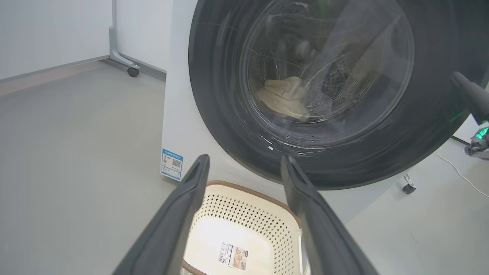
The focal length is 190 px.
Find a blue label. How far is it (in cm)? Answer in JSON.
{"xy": [172, 164], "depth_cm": 58.2}
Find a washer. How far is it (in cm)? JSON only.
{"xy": [179, 115], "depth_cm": 47.0}
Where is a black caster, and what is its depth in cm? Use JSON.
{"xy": [132, 71], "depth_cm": 112.8}
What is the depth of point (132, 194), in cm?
56.6
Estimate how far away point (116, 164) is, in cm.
63.4
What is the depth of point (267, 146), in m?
0.439
